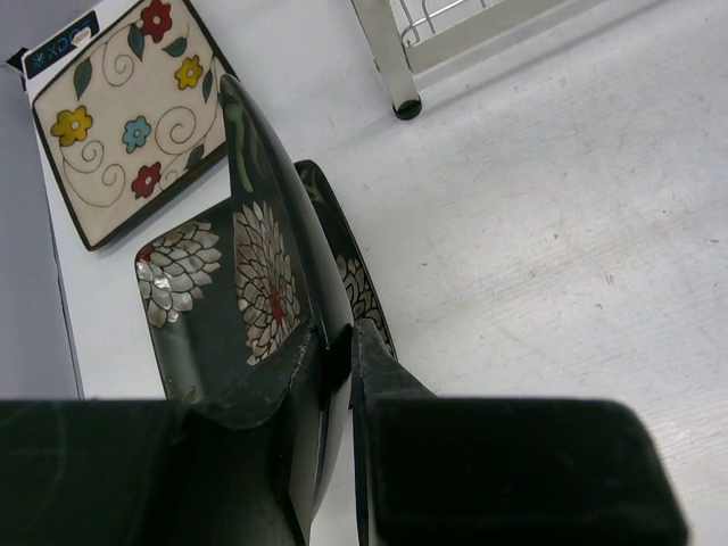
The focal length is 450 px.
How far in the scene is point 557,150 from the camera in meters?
0.324

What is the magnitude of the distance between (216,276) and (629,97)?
0.346 meters

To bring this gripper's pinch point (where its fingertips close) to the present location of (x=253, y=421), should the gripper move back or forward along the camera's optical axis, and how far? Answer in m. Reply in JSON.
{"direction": "back", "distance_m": 0.085}

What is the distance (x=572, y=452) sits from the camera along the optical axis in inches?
1.25

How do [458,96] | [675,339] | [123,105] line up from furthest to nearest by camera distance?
[123,105] → [458,96] → [675,339]

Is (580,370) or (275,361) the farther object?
(580,370)

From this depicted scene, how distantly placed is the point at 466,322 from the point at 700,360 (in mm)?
145

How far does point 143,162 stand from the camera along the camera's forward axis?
431 mm

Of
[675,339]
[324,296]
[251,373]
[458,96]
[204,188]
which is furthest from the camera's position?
[204,188]

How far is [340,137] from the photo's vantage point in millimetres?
380

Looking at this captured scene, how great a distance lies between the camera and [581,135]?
1.053 feet

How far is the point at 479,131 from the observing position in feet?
1.130

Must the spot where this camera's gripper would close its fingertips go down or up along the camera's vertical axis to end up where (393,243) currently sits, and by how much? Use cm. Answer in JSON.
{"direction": "up", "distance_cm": 4.3}

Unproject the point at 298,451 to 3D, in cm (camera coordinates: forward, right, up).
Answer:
(9.2, -1.2, -3.6)

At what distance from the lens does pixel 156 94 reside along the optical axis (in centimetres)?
44.1

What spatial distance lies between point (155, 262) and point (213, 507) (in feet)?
1.227

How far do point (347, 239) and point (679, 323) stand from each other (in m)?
0.228

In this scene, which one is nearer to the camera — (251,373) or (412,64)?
(251,373)

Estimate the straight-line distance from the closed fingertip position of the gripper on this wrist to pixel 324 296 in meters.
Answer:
0.014

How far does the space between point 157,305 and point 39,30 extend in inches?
15.95

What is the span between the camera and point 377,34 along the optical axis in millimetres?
275

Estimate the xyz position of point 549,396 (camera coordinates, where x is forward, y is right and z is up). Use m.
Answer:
(0.299, 0.131, -0.080)

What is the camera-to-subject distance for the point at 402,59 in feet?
0.988

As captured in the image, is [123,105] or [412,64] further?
[123,105]

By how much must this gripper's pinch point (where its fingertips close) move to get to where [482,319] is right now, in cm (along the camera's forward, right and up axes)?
(17.2, 9.7, -1.3)

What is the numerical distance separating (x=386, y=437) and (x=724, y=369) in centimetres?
33.2

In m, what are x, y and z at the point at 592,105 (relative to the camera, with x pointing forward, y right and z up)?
(0.322, 0.172, 0.125)
